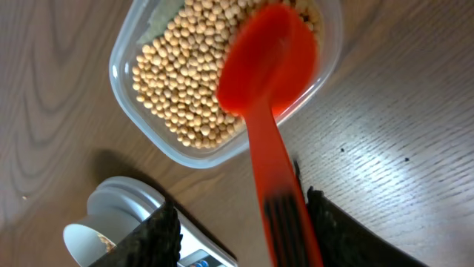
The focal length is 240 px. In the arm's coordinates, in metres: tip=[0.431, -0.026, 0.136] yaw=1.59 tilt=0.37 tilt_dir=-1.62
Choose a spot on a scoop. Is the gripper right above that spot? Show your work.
Scoop: at (270, 67)
Going straight down, the gripper lands at: (294, 111)
Error right in the picture ≈ -0.007 m
Error up in the picture ≈ 0.049 m
Picture right, in the arm's axes = (cos(yaw), sin(yaw)) = (cos(1.59), sin(1.59)) = (-0.019, 1.000)
Picture up, in the arm's axes = (-sin(yaw), cos(yaw)) = (-1.000, -0.019)
Move = error right * picture right + error up * picture up = -0.007 * (-0.019, 1.000) + 0.049 * (-1.000, -0.019) = (-0.049, -0.008) m
Goal = tip + move = (0.431, -0.026) + (-0.049, -0.008) = (0.382, -0.034) m
Length of the move = sqrt((-0.049)^2 + (-0.008)^2) = 0.050 m
Lined up (within 0.02 m)? 0.050 >= 0.02, so no
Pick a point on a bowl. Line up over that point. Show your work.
Bowl: at (198, 159)
Going straight down, the gripper lands at: (294, 111)
Error right in the picture ≈ -0.061 m
Error up in the picture ≈ -0.025 m
Picture right, in the arm's axes = (cos(yaw), sin(yaw)) = (cos(1.59), sin(1.59)) = (-0.019, 1.000)
Picture up, in the arm's axes = (-sin(yaw), cos(yaw)) = (-1.000, -0.019)
Move = error right * picture right + error up * picture up = -0.061 * (-0.019, 1.000) + (-0.025) * (-1.000, -0.019) = (0.026, -0.061) m
Goal = tip + move = (0.431, -0.026) + (0.026, -0.061) = (0.457, -0.087) m
Length of the move = sqrt(0.026^2 + (-0.061)^2) = 0.066 m
Lined up to begin with (within 0.02 m)? 0.066 >= 0.02, so no
